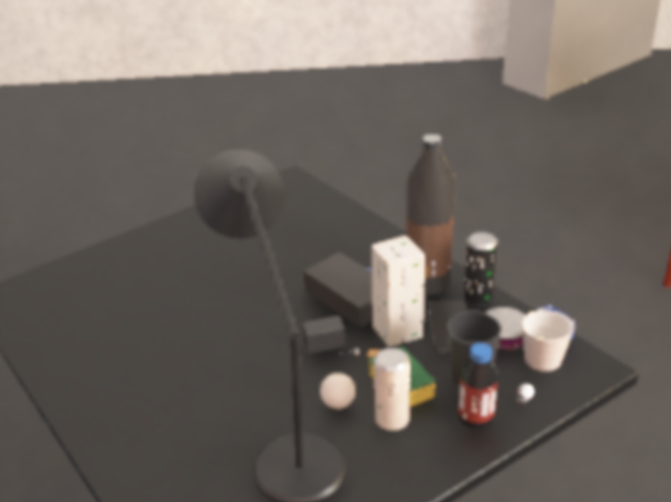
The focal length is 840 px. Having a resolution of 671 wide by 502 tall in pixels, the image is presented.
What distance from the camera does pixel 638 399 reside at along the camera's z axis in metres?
2.389

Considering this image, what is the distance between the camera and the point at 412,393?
1386 millimetres

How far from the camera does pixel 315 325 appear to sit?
1521 mm

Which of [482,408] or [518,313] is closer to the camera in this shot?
[482,408]

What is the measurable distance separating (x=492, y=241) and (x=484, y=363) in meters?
0.334

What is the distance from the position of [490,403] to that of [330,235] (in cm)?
64.9

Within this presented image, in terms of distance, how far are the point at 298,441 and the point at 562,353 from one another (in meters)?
0.504

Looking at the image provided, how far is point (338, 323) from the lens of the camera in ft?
4.999

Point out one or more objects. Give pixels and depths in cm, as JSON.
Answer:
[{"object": "can", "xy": [480, 268], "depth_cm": 157.6}, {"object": "box", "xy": [397, 290], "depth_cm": 146.9}, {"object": "bottle", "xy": [431, 214], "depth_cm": 156.3}]

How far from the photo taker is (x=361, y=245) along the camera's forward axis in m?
1.818

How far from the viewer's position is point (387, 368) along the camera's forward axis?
1.284m

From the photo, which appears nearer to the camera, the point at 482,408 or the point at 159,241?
the point at 482,408

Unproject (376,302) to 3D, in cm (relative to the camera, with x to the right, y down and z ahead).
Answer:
(7.4, 9.4, 153.5)

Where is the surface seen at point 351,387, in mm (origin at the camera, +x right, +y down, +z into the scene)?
(26, 225, 1382)

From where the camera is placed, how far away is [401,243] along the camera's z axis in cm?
148.5

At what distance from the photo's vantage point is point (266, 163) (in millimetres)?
1337

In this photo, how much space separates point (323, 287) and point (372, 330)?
0.427 ft
